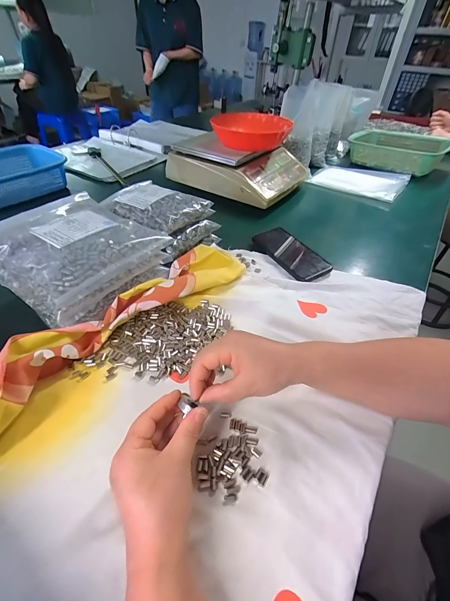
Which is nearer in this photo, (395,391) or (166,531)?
(166,531)

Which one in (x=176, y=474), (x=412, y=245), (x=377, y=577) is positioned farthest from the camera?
(x=412, y=245)

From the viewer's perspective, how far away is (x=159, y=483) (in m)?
0.218

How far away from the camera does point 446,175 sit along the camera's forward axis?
0.920 meters

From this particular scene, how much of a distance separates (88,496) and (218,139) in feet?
2.500

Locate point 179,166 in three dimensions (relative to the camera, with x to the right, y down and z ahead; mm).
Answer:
(-119, -356, 746)

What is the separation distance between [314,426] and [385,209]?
67.0 centimetres

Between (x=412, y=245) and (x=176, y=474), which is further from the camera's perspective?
(x=412, y=245)

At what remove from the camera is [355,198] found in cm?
78.6

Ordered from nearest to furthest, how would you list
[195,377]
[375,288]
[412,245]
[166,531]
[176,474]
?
[166,531] → [176,474] → [195,377] → [375,288] → [412,245]

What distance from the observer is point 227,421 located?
1.046 ft

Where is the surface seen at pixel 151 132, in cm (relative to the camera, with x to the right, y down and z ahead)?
(-28.9, -66.4, 111.2)

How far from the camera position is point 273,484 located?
0.274 metres

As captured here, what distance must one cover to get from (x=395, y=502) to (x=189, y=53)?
223.3 centimetres

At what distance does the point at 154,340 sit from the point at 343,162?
3.376 ft

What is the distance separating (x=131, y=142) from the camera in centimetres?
98.8

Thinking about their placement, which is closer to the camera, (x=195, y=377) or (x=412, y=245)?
(x=195, y=377)

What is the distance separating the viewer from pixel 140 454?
0.758 feet

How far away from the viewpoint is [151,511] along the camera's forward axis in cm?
20.5

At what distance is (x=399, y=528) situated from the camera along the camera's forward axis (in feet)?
1.211

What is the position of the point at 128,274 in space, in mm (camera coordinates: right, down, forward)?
(-142, -38, 414)

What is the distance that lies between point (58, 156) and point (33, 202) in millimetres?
144

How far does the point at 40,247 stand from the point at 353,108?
1.149 meters
